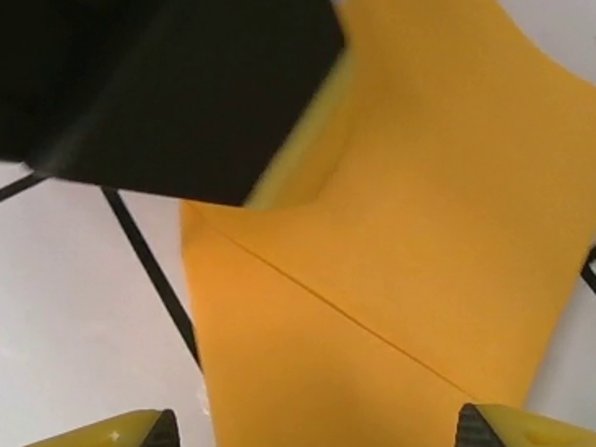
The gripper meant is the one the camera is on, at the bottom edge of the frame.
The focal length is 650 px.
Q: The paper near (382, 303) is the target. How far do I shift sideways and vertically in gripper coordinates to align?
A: 1.8 cm right, 2.6 cm down.
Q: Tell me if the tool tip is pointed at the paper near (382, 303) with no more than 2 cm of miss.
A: No.
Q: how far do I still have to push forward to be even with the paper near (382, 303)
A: 7.2 cm.
